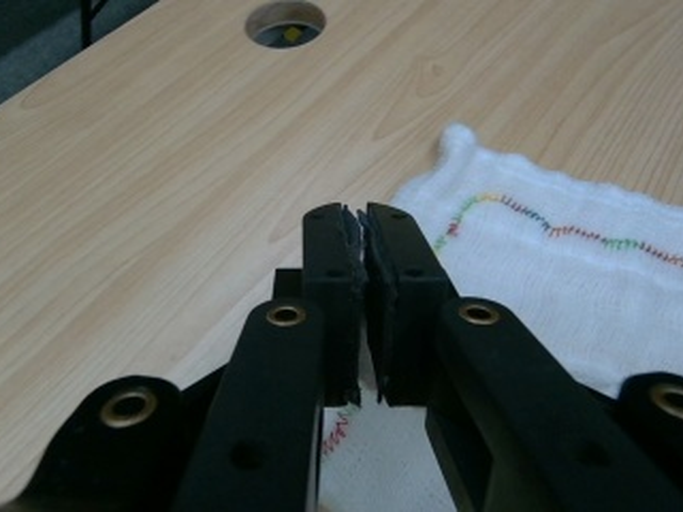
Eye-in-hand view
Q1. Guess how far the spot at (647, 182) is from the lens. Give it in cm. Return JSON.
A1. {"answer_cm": 21.8}

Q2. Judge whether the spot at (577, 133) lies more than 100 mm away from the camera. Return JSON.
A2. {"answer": true}

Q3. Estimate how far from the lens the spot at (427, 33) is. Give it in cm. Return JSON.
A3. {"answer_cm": 27.6}

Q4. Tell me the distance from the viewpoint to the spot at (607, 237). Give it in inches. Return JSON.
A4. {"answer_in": 8.0}

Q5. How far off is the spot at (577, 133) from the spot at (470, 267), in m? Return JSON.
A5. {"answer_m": 0.098}

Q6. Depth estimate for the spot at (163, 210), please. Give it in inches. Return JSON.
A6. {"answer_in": 8.4}

